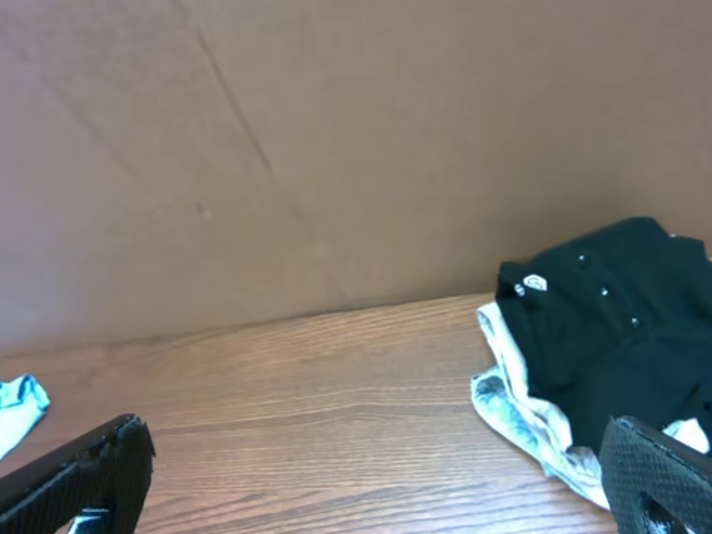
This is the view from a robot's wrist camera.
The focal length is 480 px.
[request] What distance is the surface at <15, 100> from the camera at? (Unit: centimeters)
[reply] The surface at <15, 100> sits about 46.3 cm away.
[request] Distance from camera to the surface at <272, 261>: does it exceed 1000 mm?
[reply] no
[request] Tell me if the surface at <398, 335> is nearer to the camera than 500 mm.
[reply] no
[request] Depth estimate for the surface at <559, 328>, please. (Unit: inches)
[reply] It's 17.2 in away.
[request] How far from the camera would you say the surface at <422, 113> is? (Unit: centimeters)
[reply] Estimated at 47.4 cm.
